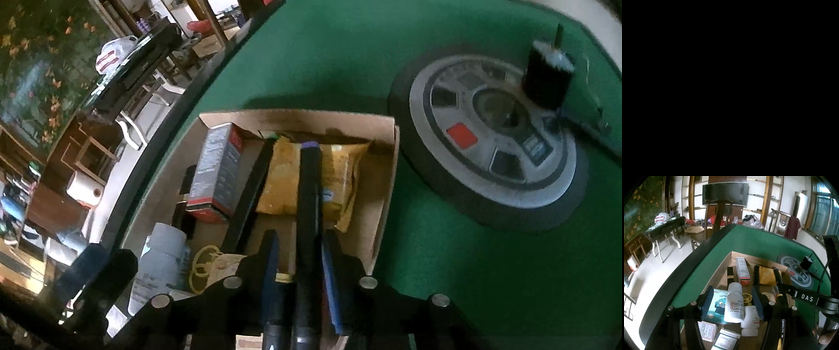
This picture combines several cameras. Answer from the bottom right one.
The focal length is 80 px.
How much jaw opening does the red-and-grey carton seen at column 743, row 269 require?
Answer:
Around 3.0 cm
Please report the distance between the lens and the white pill bottle seen at column 734, row 304.
Answer:
Around 12.5 cm
How far is the white pill bottle seen at column 734, row 304 to the open cardboard box seen at column 718, row 272?
Answer:
Around 9.8 cm
